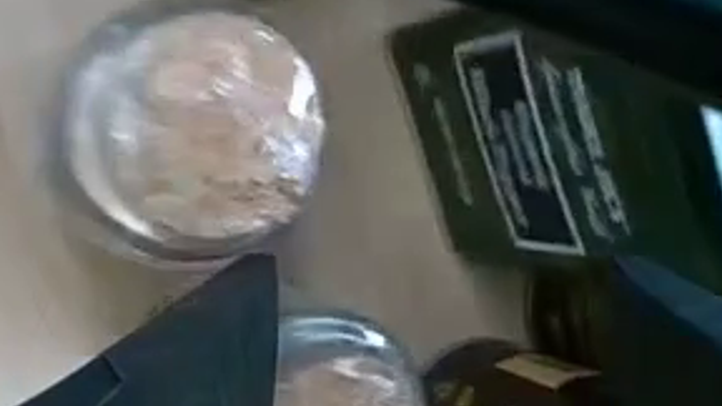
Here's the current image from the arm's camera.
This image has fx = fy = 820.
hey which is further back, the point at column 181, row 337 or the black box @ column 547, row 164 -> the black box @ column 547, row 164
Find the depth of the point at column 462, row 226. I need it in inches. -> ~7.2 inches
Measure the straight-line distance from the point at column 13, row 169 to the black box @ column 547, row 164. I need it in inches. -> ~4.9 inches
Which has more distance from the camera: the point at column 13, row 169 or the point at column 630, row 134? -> the point at column 13, row 169
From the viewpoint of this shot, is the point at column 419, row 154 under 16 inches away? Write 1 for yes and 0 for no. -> 1
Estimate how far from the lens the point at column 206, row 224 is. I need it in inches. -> ~6.1 inches
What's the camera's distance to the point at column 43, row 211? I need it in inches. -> ~7.6 inches
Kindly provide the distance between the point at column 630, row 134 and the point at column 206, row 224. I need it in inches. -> ~3.1 inches
